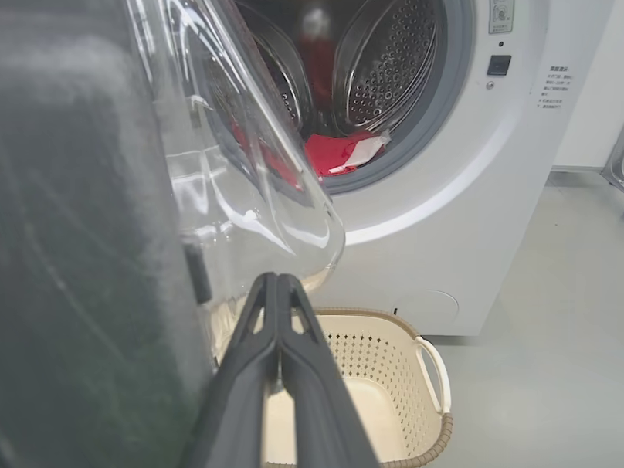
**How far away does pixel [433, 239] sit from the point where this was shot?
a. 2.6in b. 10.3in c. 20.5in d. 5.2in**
c

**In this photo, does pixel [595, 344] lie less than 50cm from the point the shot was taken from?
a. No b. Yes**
a

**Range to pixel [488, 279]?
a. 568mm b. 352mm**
a

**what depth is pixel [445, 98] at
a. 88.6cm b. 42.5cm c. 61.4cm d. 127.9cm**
b

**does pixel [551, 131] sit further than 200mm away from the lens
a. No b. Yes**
b

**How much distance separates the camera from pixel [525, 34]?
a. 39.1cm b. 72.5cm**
a

